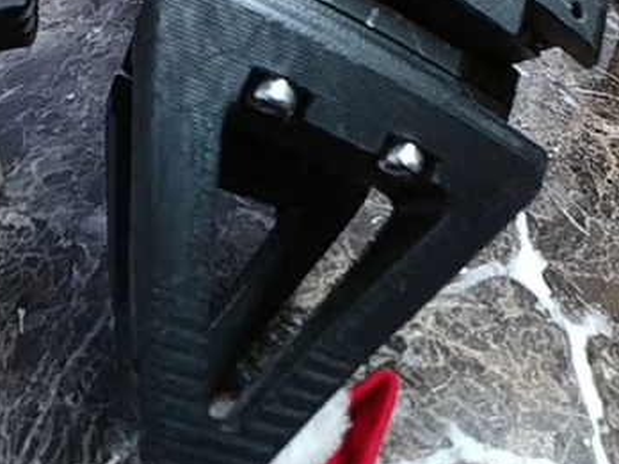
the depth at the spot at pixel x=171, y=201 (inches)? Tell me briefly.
3 in from the camera.
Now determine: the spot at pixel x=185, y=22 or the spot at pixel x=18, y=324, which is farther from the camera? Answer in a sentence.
The spot at pixel x=18, y=324 lies farther out.
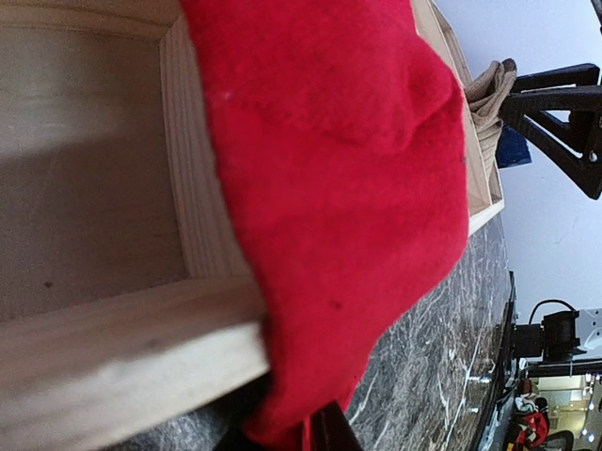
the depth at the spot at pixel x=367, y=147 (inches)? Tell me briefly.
3 in from the camera.
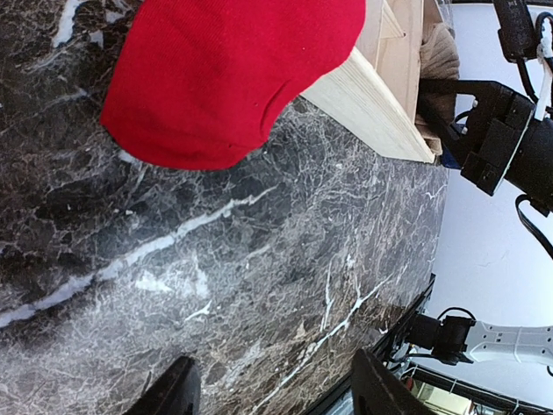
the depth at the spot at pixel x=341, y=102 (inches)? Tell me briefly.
7 in from the camera.
